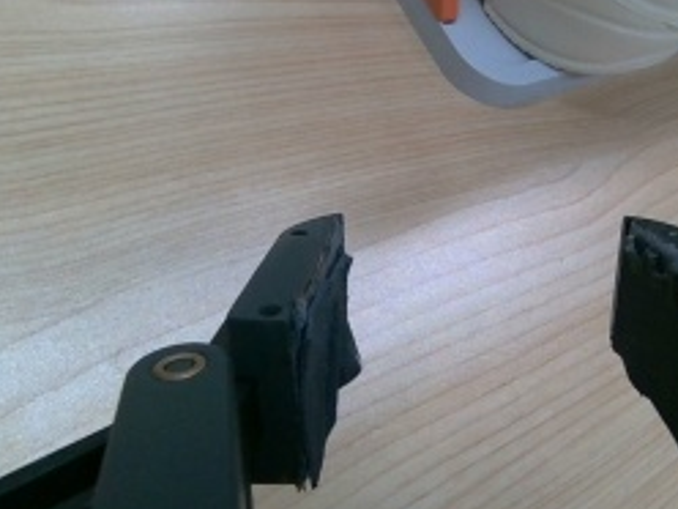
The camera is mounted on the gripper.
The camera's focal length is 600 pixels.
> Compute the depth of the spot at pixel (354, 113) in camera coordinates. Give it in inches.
7.5 in
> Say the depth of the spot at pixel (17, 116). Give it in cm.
16.4 cm
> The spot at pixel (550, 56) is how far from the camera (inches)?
8.0 in
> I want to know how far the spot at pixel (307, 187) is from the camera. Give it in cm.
17.7 cm
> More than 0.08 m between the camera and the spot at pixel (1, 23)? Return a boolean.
true
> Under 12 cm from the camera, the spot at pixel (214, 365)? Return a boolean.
true
